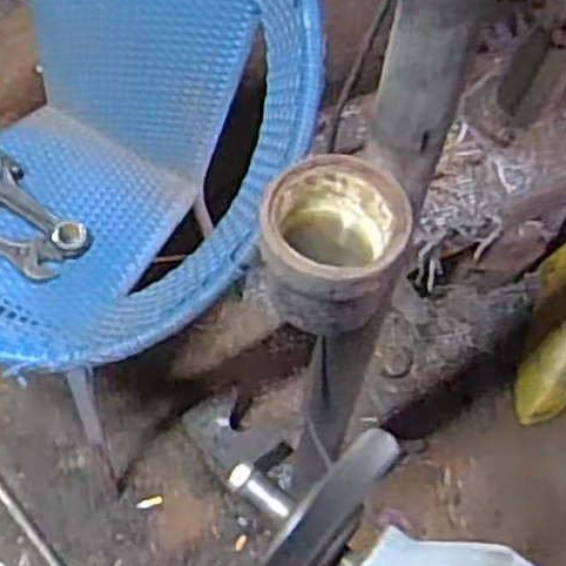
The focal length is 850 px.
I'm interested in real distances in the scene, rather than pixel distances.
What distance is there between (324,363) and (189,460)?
0.607 metres

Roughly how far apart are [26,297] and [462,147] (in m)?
0.880

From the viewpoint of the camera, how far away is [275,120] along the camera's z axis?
107.2cm

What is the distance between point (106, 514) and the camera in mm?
1504

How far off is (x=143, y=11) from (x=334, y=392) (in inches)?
24.96

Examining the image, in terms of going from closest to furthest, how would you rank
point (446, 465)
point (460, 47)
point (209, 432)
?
1. point (460, 47)
2. point (209, 432)
3. point (446, 465)

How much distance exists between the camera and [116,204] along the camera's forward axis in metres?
1.302

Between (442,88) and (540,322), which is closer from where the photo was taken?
(442,88)

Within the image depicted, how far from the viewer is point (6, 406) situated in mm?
1637

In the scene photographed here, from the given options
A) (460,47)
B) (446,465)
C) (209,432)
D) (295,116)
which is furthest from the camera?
(446,465)

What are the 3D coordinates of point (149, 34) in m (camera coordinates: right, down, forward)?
(-0.199, -0.371, 1.249)

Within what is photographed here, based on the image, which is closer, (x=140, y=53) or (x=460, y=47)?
(x=460, y=47)

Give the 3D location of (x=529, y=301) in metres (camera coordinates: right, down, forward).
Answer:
(0.499, 0.036, 1.787)

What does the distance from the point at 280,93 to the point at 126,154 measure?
38.0cm

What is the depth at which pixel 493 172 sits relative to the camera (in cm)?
163.3

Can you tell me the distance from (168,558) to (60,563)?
0.187m

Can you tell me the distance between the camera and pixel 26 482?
4.940 feet

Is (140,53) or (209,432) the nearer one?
(140,53)

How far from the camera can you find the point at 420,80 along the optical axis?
586 mm

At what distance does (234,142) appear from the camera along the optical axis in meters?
1.231

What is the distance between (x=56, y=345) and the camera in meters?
1.125

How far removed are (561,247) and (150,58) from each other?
1.004m

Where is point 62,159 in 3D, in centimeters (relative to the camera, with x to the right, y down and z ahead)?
(-35.5, -20.0, 134.1)
